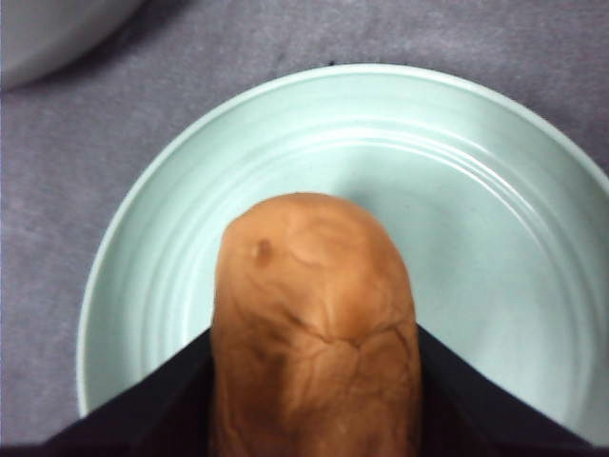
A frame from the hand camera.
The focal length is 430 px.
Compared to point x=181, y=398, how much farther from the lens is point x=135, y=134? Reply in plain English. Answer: Taking point x=181, y=398 as the reference, point x=135, y=134 is farther away by 131 millimeters.
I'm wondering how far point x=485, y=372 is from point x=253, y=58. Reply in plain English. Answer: distance from point x=253, y=58 to point x=485, y=372 is roughly 163 millimeters
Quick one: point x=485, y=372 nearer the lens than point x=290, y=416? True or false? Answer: False.
